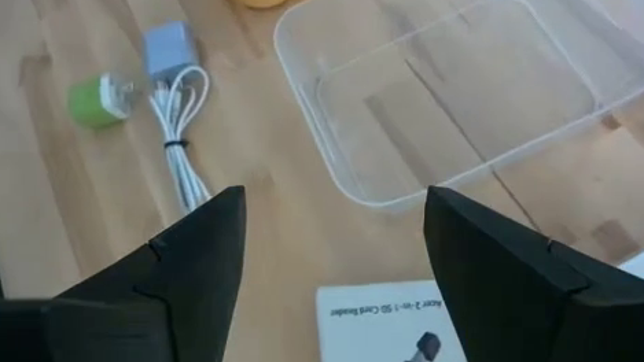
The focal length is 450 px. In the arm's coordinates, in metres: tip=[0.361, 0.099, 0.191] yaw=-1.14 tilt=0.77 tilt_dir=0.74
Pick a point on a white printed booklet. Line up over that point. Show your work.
White printed booklet: pixel (393, 325)
Spot straight below the gripper: (404, 271)
Error right in the image ≈ -0.008 m
Error up in the image ≈ -0.032 m
Image right, in the arm's axes = (cos(yaw), sin(yaw)) = (cos(-1.14), sin(-1.14)) = (0.418, -0.909)
Image up, in the arm's axes = (-sin(yaw), cos(yaw)) = (0.909, 0.418)
Move = error right · image right + error up · image up = -0.008 · (0.418, -0.909) + (-0.032) · (0.909, 0.418) = (-0.032, -0.006) m
Target = tip + move = (0.361, 0.099) + (-0.032, -0.006) = (0.329, 0.093) m
Length of the move = √((-0.032)² + (-0.006)²) = 0.033 m
Lined up to begin with (within 0.02 m)? 0.033 ≥ 0.02, so no
